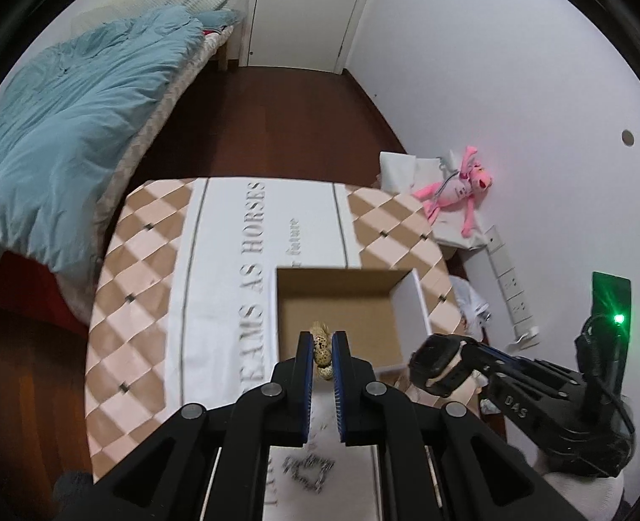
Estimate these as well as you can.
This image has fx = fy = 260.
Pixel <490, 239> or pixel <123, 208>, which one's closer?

pixel <123, 208>

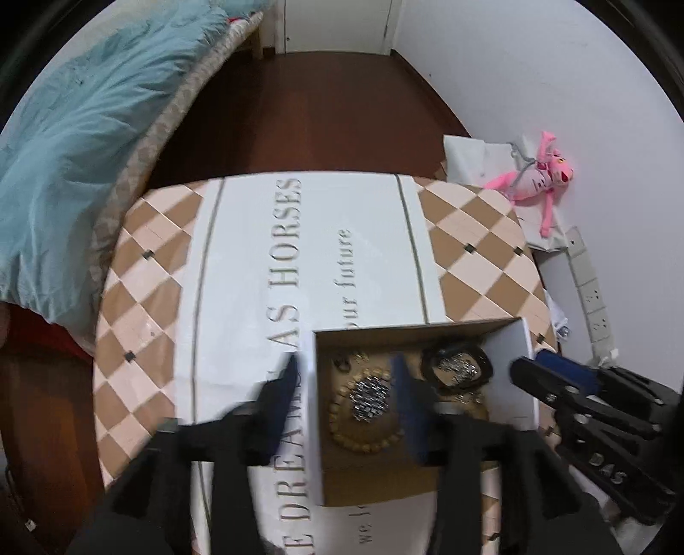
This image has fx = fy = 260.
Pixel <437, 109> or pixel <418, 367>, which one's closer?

pixel <418, 367>

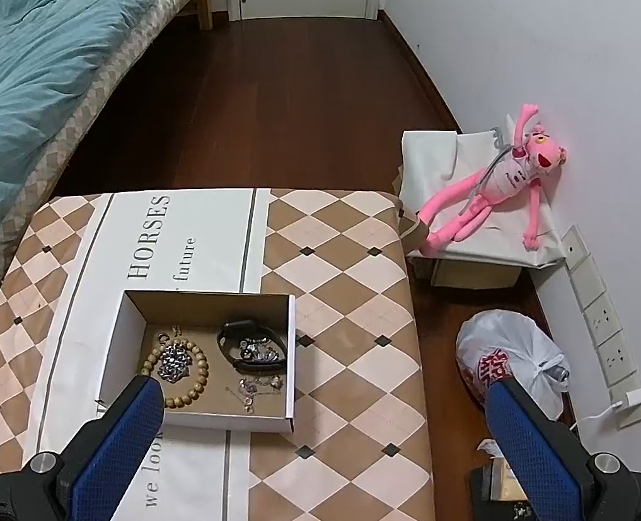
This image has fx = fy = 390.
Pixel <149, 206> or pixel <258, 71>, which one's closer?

pixel <149, 206>

